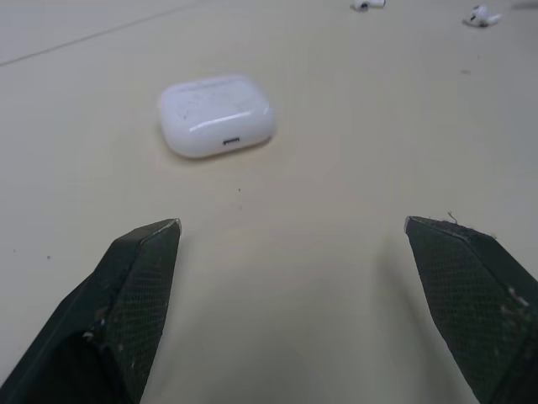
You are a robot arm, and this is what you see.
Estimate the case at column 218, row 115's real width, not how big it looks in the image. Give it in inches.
About 1.9 in.

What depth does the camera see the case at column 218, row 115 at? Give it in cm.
I'd say 14.1 cm.

